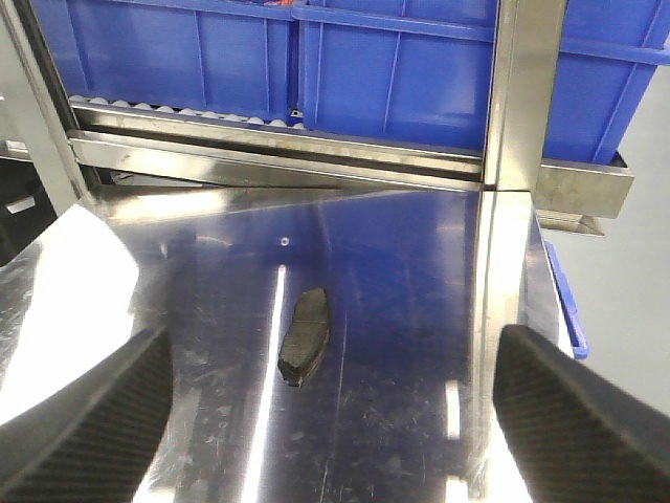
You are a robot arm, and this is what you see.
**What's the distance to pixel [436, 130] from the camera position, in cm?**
around 74.8 cm

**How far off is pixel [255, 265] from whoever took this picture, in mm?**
around 581 mm

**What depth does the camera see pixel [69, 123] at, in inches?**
around 29.0 in

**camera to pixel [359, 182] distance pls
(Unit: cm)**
around 71.6 cm

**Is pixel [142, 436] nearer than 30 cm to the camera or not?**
yes

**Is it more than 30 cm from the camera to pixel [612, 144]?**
yes

